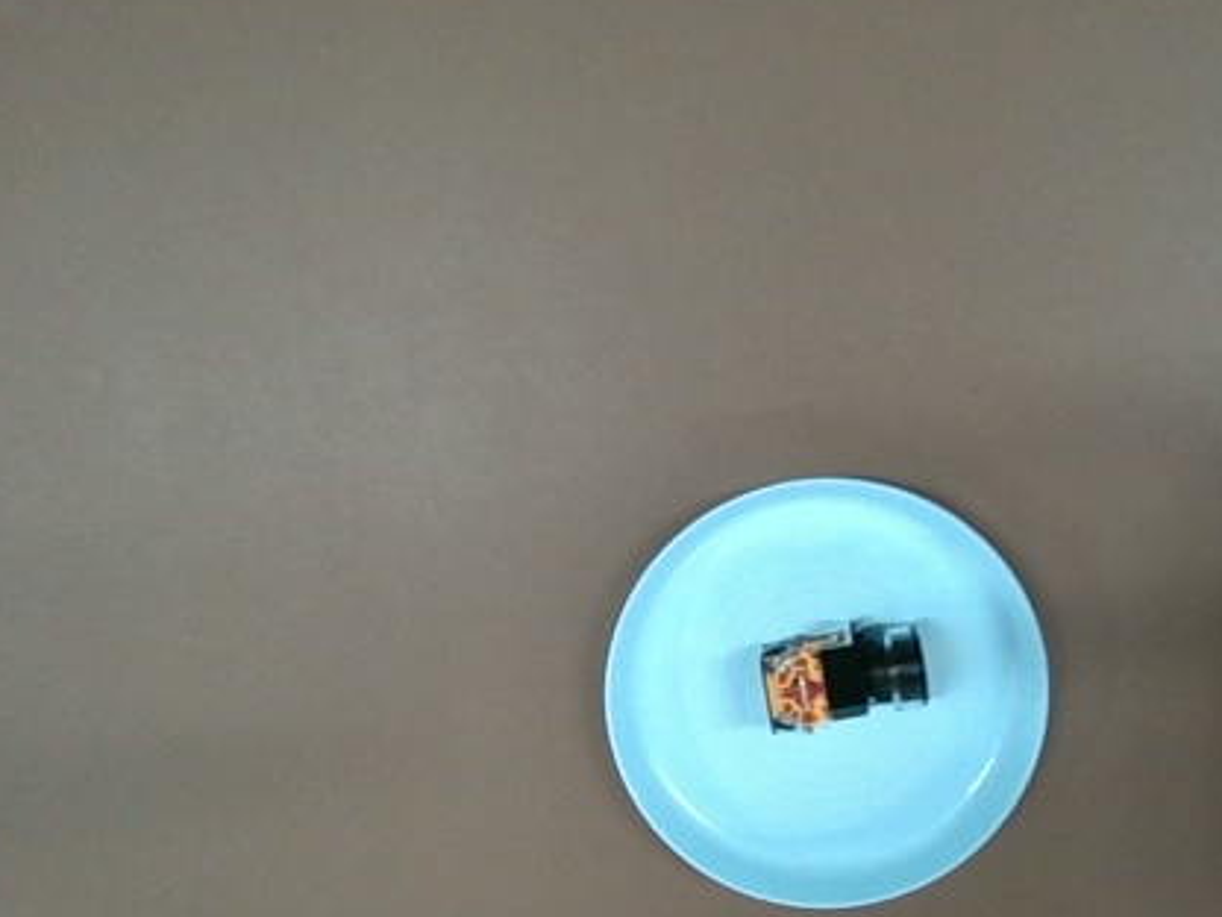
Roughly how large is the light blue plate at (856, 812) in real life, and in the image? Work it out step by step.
Actual size ≈ 18.6 cm
Opposite edges: (606, 693), (1047, 693)
Size in the image = 1047 - 606 = 441 px
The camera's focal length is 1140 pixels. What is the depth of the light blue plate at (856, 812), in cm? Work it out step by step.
Distance from the camera = focal length · actual size / size in the image = 1140 · 18.6 / 441 = 48.1 cm
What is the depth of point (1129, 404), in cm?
47.3
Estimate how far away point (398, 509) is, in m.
0.48
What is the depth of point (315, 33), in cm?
44.8
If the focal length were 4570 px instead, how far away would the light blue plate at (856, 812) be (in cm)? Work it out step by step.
Distance from the camera = focal length · actual size / size in the image = 4570 · 18.6 / 441 = 192.7 cm
